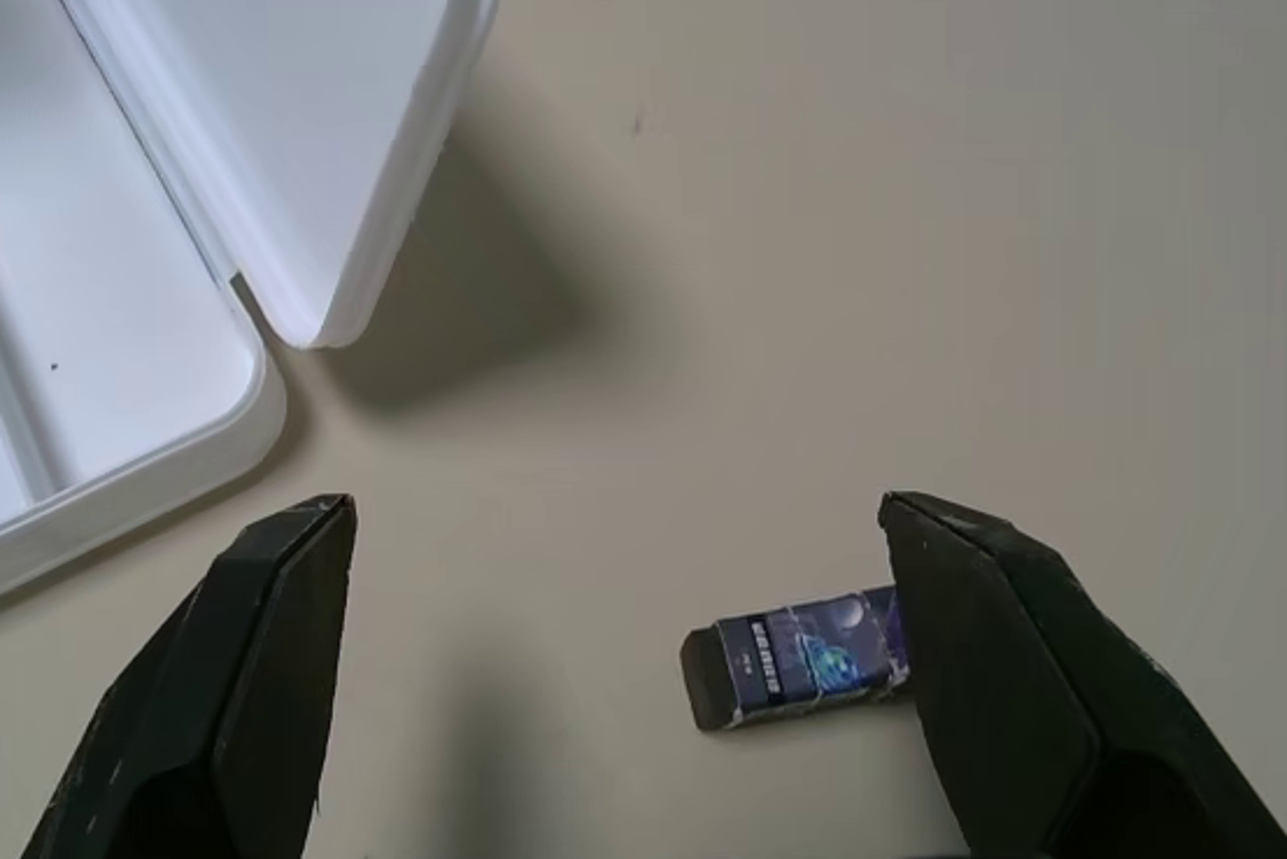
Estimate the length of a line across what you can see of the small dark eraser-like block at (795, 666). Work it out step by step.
Real size ≈ 1.7 cm
Opposite edges: (784, 609), (805, 714)
Apparent size = √((805 − 784)² + (714 − 609)²) = 107 px
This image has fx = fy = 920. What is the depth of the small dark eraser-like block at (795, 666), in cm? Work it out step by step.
Distance from the camera = focal length × real size ÷ apparent size = 920 × 1.7 ÷ 107 = 14.6 cm
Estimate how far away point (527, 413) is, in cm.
18.1
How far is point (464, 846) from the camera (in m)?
0.147
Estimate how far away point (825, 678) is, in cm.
14.9
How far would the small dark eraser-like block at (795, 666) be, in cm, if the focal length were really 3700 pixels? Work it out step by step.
Distance from the camera = focal length × real size ÷ apparent size = 3700 × 1.7 ÷ 107 = 58.8 cm
